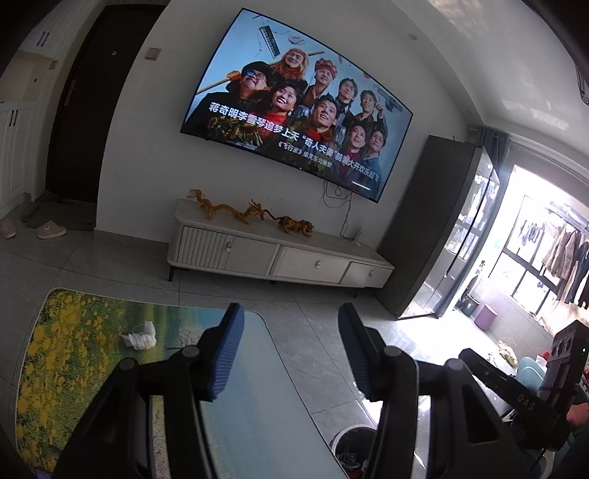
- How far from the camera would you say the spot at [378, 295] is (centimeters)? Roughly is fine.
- About 208 cm
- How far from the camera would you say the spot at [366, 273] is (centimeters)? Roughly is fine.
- About 182 cm
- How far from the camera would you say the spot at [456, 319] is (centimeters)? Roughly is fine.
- About 248 cm
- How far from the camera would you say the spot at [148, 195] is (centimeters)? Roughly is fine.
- About 117 cm
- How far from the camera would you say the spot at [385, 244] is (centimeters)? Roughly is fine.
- About 212 cm
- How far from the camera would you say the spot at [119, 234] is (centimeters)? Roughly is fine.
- About 119 cm
